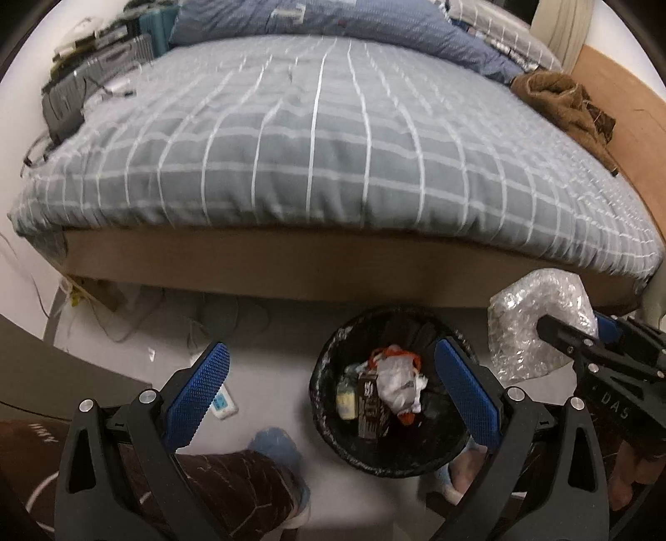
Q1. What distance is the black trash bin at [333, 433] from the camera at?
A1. 317 millimeters.

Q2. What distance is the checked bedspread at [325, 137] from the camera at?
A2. 199 millimeters.

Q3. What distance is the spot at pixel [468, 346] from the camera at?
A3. 386 millimeters.

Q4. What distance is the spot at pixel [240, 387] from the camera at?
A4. 551 millimeters.

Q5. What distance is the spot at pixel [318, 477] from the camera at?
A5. 453 millimeters.

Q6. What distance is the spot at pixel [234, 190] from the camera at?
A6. 205 millimeters.

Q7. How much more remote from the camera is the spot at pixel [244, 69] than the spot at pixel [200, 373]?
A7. 225 millimeters.

